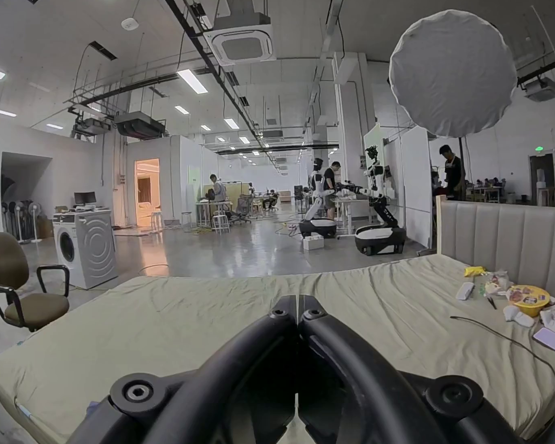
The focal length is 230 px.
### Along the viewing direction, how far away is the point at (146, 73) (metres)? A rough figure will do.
approximately 5.43m

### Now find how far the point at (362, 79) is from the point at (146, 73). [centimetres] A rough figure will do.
approximately 670cm

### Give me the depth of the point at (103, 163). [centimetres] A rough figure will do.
approximately 614cm

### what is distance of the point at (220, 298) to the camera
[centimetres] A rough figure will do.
approximately 102cm

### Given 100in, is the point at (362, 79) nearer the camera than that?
no

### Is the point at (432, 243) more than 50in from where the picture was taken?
yes

